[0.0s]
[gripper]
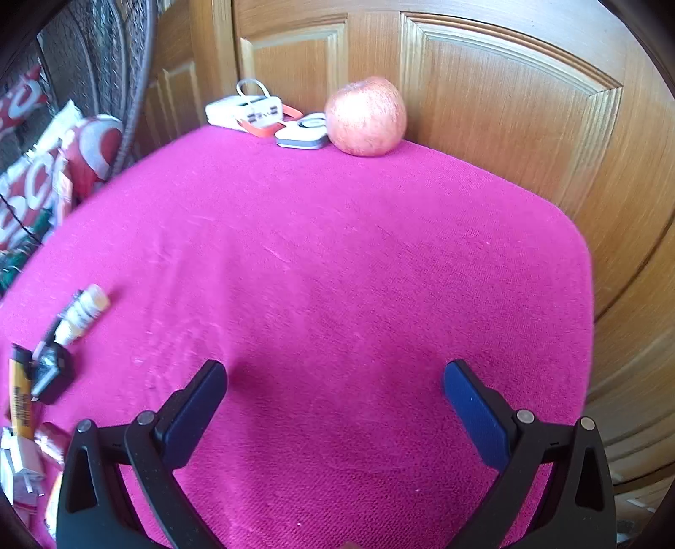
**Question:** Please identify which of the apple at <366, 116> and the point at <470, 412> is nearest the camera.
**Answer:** the point at <470, 412>

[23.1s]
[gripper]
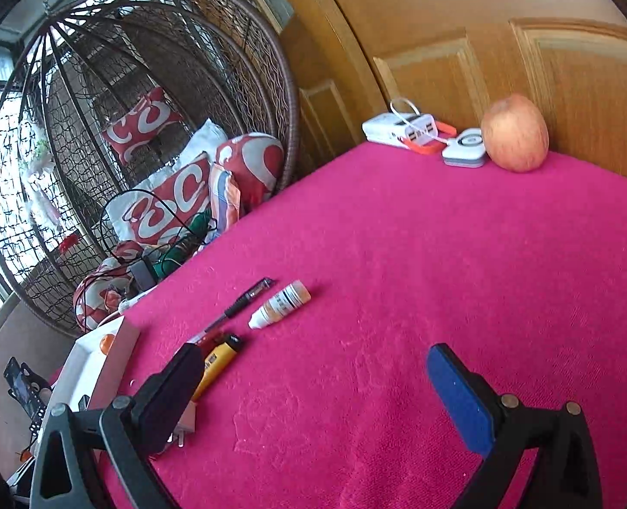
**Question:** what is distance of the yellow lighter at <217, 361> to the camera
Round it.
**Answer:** 21 centimetres

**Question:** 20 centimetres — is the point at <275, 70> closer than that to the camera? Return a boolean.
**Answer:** false

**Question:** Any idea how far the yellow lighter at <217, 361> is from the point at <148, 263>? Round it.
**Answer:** 39 centimetres

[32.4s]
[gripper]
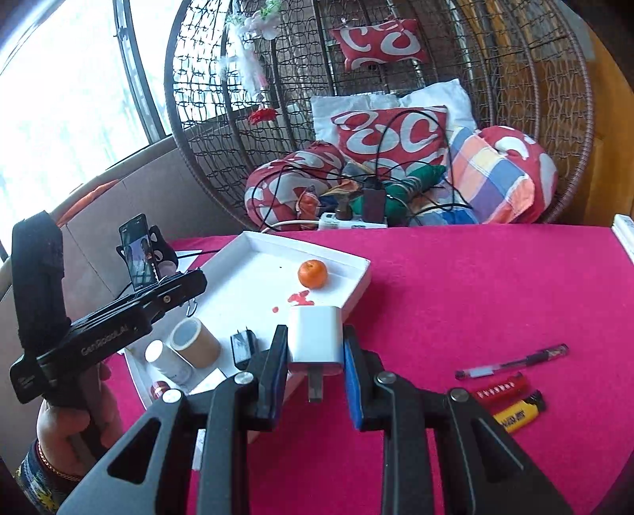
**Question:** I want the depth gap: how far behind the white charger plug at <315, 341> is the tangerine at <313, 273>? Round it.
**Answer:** 22 centimetres

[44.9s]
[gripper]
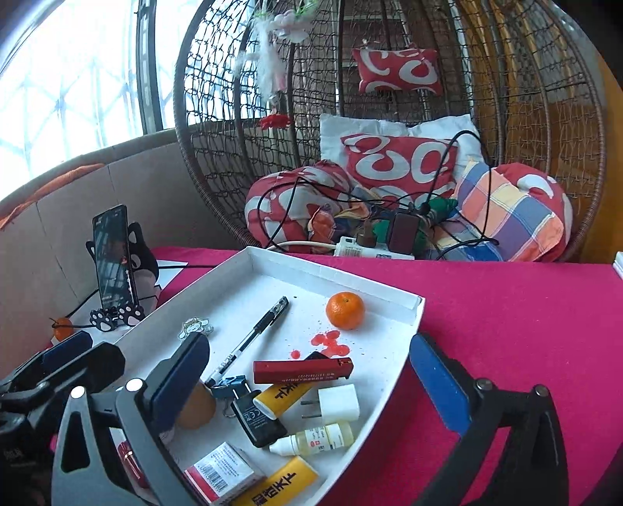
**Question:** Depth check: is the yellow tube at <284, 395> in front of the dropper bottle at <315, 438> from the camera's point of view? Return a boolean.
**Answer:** false

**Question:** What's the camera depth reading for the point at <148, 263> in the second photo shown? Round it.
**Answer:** 49 centimetres

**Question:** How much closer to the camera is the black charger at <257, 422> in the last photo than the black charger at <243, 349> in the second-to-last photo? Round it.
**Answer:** 11 centimetres

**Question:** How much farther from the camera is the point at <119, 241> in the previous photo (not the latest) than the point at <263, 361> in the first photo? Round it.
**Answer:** 35 centimetres

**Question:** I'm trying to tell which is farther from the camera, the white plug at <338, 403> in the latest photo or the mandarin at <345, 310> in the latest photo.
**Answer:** the mandarin

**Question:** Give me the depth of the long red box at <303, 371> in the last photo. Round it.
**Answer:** 17 centimetres

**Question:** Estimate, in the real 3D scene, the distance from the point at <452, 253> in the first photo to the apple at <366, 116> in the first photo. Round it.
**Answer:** 14 centimetres

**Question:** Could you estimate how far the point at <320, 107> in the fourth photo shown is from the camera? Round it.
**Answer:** 74 centimetres

